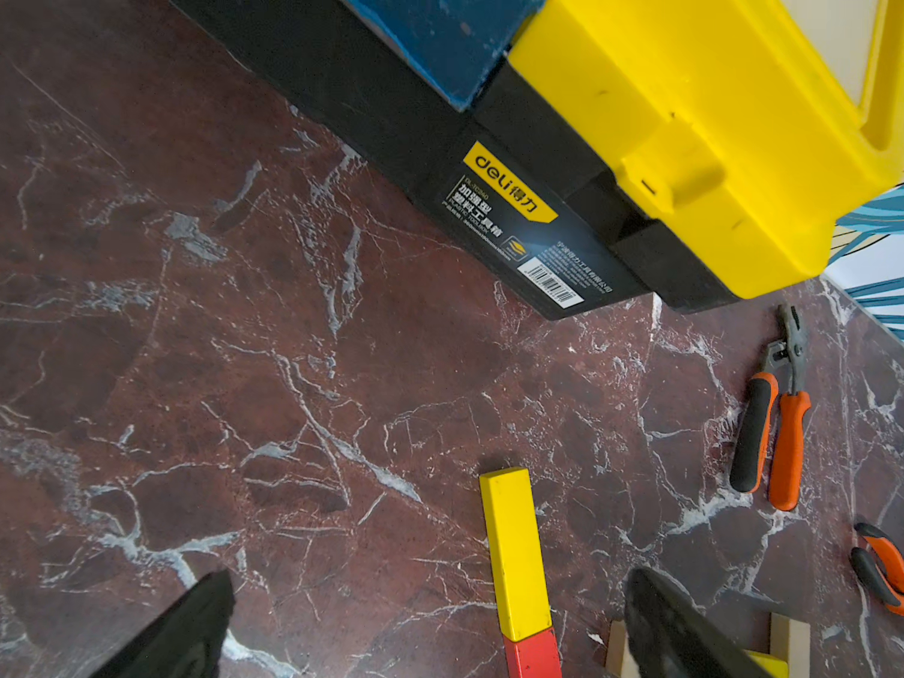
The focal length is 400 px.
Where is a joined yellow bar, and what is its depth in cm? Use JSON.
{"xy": [505, 486], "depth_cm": 25.1}
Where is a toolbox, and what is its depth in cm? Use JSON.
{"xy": [665, 141], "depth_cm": 14.4}
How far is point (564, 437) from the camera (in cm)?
29.2
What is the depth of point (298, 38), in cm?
19.8
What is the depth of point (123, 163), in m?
0.209
